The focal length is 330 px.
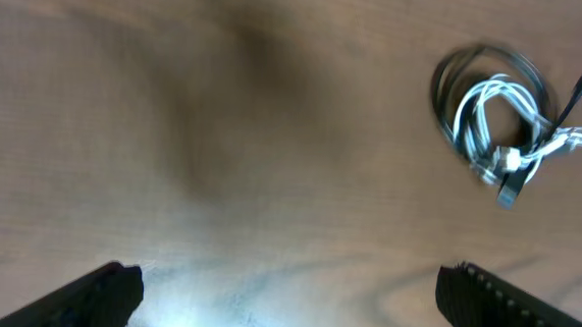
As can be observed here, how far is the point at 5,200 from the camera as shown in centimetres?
22.9

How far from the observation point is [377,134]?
0.965 feet

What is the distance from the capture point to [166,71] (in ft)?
0.856

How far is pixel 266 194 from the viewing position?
0.268 metres

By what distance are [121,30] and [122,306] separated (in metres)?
0.239

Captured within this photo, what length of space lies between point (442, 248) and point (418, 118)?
0.120m

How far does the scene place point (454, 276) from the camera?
87 mm

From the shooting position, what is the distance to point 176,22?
26.6 centimetres

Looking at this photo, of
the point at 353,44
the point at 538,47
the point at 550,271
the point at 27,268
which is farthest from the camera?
the point at 538,47

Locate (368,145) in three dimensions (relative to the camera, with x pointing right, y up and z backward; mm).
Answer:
(68, 16, -291)

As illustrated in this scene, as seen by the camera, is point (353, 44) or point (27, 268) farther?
point (353, 44)

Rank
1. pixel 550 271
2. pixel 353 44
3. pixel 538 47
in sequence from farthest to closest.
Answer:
1. pixel 538 47
2. pixel 550 271
3. pixel 353 44

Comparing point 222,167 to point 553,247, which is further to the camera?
point 553,247

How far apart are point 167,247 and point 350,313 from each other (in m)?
0.157

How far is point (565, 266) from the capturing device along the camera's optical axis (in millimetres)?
323

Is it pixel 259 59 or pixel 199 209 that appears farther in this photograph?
pixel 259 59

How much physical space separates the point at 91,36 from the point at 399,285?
0.321 metres

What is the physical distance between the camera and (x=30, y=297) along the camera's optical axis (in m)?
0.226

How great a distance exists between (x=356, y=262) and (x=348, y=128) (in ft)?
0.374

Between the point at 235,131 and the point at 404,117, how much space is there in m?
0.152

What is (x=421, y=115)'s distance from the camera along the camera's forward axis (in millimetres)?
305

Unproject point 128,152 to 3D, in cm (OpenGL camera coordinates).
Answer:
(-12.2, 0.8, -24.9)

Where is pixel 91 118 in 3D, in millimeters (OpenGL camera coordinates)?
(-149, 33, -246)
